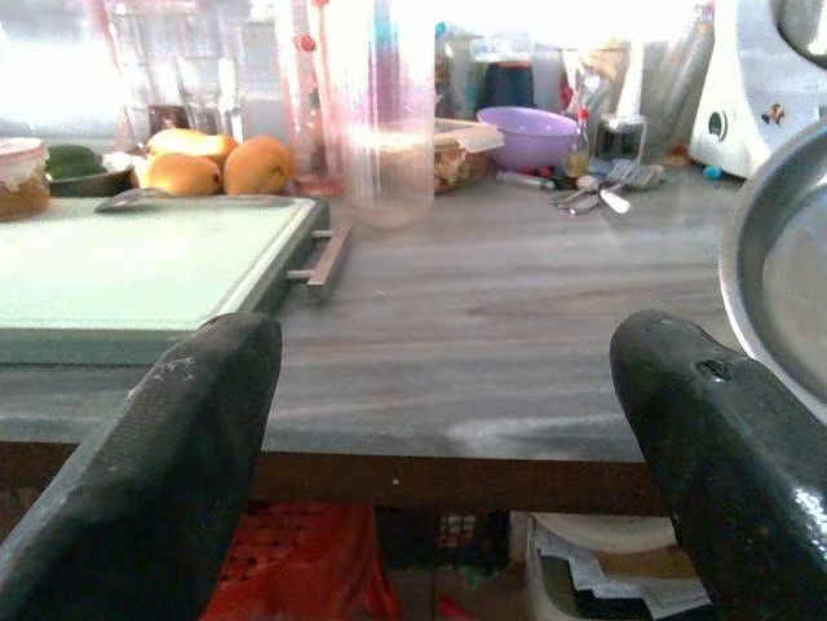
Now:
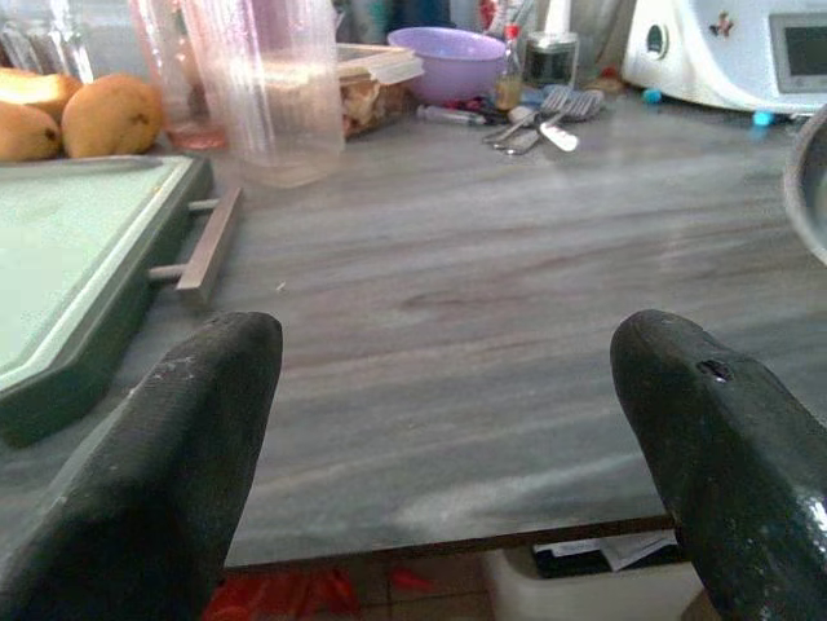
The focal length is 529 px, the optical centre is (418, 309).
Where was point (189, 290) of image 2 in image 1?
[316, 286]
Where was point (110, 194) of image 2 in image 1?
[258, 221]
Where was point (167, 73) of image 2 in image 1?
[301, 136]
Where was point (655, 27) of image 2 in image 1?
[715, 114]
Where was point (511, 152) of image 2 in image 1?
[572, 211]
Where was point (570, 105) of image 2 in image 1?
[633, 176]
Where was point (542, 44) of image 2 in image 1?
[612, 124]
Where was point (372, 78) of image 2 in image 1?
[461, 147]
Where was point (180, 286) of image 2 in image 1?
[310, 283]
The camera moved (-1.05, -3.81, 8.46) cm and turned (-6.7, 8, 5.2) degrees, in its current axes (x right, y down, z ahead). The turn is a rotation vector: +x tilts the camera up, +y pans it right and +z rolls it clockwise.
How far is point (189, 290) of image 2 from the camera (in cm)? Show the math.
Same point in image 1: (316, 286)
Lens distortion: small
Without the rotation = (316, 286) rotated by (6.7, -8, -5.2) degrees = (230, 235)
Shift in y = 235 - 290 = -55 px
Pixels from centre = 235 - 309 = -74 px
Depth = (focal length · move down - pixels from centre · move ahead) / shift = (529 · (-3.81) - (-74) · 8.46) / (-55) = (-2015.49 - (-626.04)) / (-55) = -1389.45 / (-55) = 25.3 cm
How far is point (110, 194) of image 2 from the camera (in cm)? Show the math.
Same point in image 1: (258, 221)
Lens distortion: small
Without the rotation = (258, 221) rotated by (6.7, -8, -5.2) degrees = (157, 169)
Shift in x = 157 - 110 = 47 px
Pixels from centre = 157 - 418 = -261 px
Depth = (focal length · move right - pixels from centre · move ahead) / shift = (529 · (-1.05) - (-261) · 8.46) / 47 = (-555.45 - (-2208.06)) / 47 = 1652.61 / 47 = 35.2 cm
